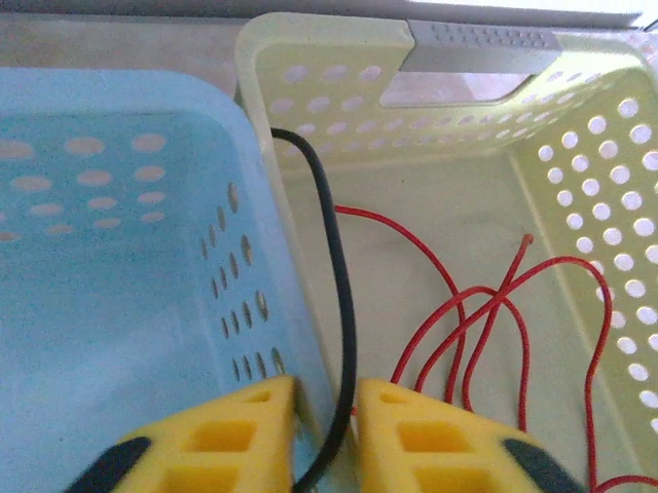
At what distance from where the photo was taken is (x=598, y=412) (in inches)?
8.99

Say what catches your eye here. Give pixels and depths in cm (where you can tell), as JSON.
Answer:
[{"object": "black cable", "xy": [342, 308]}, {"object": "pale yellow basket", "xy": [339, 72], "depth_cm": 14.0}, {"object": "blue basket", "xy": [123, 257], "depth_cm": 15.9}]

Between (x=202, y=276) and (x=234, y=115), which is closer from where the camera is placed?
(x=234, y=115)

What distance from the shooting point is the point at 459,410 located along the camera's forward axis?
0.074m

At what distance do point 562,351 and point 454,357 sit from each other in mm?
79

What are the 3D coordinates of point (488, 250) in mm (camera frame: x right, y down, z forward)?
(96, 0, 233)

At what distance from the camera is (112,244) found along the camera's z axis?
6.18 inches

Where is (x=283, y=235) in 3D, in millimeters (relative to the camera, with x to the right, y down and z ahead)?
(-9, -3, 97)

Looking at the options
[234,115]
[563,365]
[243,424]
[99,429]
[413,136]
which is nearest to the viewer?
[243,424]

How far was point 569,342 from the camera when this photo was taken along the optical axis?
235mm

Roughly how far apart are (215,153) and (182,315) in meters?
0.077

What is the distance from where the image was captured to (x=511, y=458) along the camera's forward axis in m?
0.059

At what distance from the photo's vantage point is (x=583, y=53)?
7.07 inches

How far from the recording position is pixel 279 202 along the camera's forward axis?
100 mm

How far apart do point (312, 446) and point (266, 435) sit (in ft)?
0.089

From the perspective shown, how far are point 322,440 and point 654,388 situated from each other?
221mm

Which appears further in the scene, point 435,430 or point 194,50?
point 194,50

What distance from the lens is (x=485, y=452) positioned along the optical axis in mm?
61
